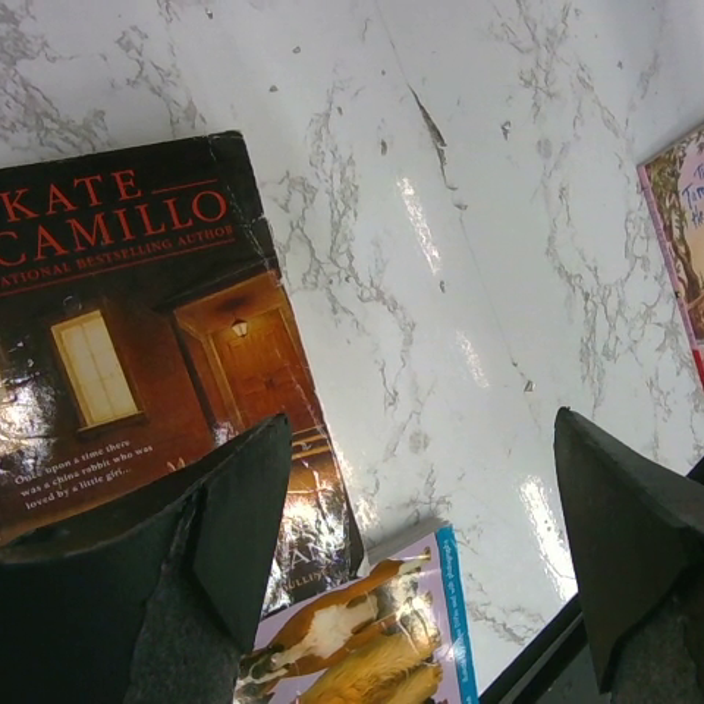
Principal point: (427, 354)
Operator: What is the vector from the point where the gripper's fingertips close together to the bare marble? Camera axes: x forward, y right, z up. Unit: millimetres.
Robot: (164, 12, 130)
Operator: what's the x/y/z offset of the dark book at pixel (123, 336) from the fingertips in millimetres? camera axes: x forward, y right, z up
Robot: (64, -112, 25)
